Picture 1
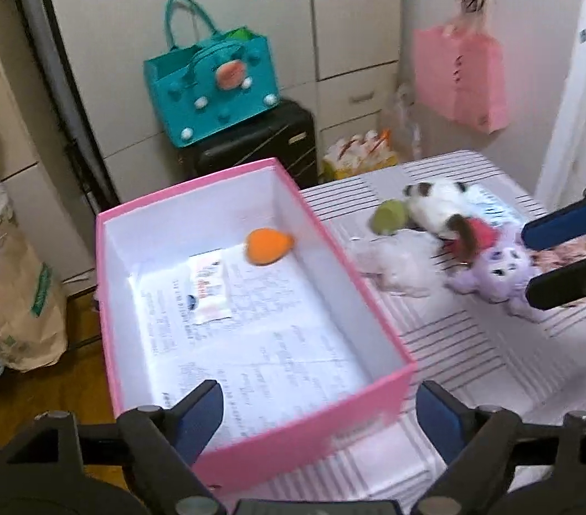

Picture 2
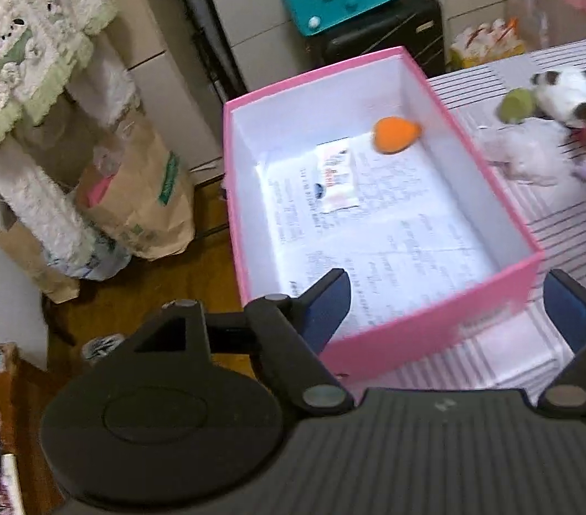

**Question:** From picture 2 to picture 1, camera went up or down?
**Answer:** up

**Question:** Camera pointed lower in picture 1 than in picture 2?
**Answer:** no

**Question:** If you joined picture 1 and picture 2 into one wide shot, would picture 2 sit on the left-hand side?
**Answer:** yes

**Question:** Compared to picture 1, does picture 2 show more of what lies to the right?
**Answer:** no

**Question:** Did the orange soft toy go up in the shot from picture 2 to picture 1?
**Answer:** no

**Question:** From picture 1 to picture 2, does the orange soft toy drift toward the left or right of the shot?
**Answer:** right

